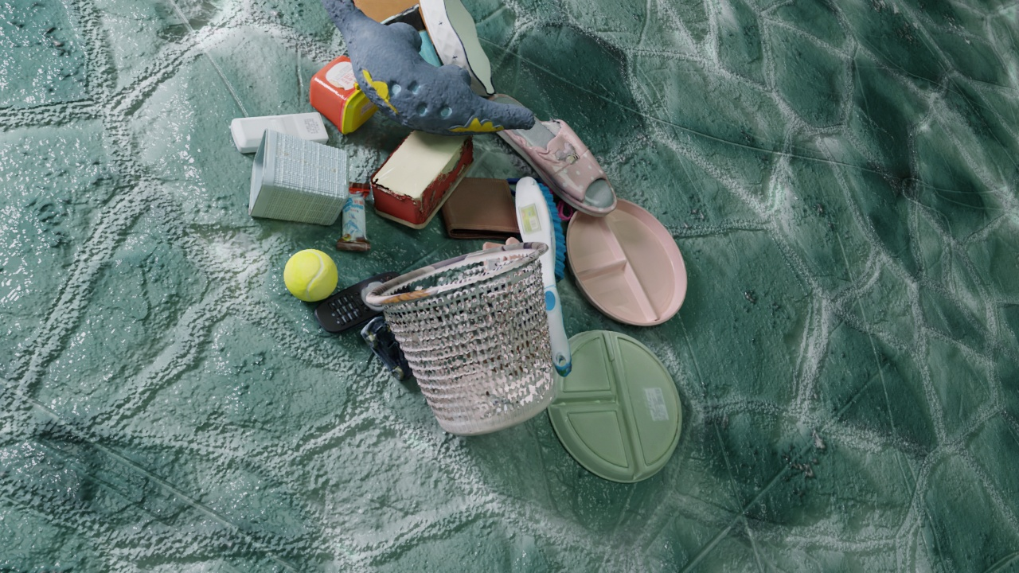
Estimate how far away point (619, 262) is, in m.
1.164
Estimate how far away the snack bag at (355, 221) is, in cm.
100.0
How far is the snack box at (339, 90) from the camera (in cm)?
105.1
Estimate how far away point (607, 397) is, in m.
1.045
